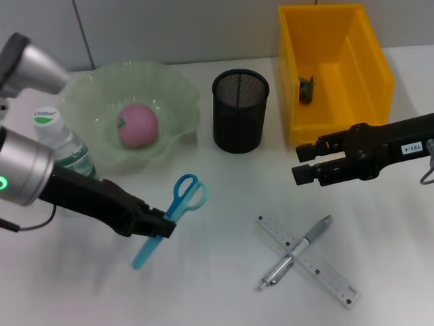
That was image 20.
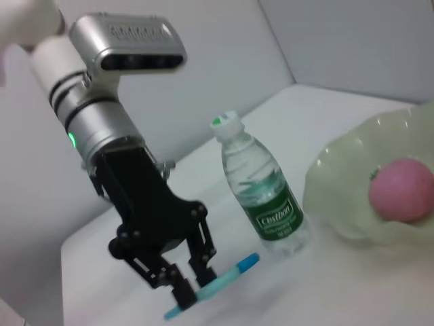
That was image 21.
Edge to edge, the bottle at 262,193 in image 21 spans 5.9 cm.
